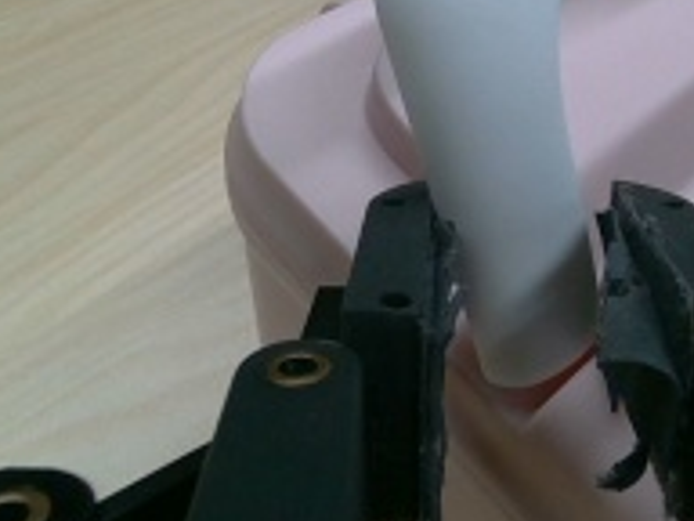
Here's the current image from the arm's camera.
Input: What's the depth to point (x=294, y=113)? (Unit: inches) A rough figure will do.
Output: Approximately 5 inches
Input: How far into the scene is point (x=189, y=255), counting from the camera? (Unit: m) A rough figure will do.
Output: Approximately 0.29 metres
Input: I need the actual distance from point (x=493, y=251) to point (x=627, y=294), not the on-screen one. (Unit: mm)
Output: Approximately 16 millimetres
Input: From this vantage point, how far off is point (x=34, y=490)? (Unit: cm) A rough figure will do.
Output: Approximately 7 centimetres
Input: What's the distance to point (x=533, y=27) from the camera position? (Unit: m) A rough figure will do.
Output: Approximately 0.08 metres
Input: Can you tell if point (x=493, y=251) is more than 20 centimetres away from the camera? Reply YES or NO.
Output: NO
